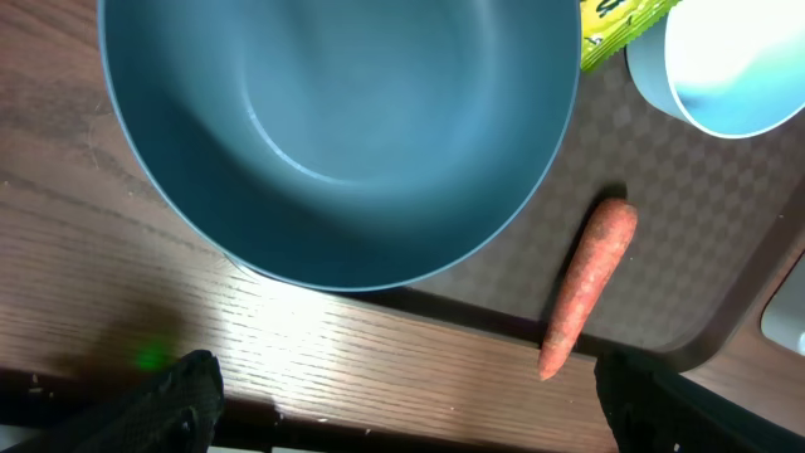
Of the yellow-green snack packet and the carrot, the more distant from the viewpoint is the carrot.
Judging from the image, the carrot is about 13.4 cm long.
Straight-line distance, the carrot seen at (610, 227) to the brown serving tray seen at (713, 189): 10.5 cm.
